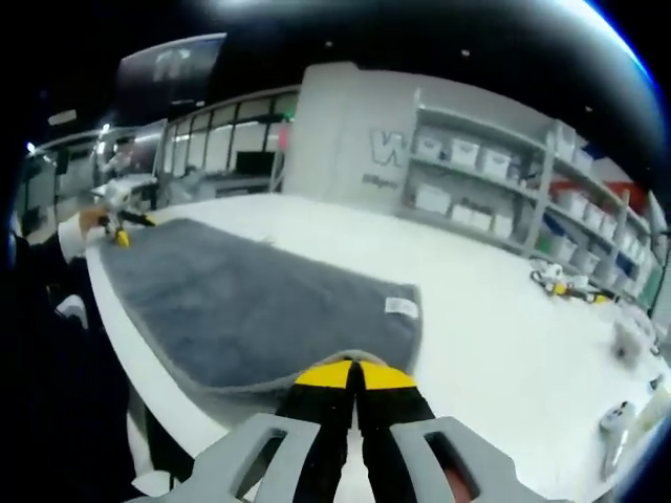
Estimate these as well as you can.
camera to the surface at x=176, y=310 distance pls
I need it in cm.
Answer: The surface at x=176, y=310 sits about 21.1 cm away.
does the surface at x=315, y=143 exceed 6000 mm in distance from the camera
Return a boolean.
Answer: false
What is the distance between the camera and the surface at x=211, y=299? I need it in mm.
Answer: I'd estimate 253 mm.
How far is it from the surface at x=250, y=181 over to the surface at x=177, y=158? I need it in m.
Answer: Best guess: 4.135 m.
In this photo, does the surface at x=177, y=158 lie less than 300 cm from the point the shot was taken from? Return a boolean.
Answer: false
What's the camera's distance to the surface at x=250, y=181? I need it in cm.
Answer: 248.3 cm.
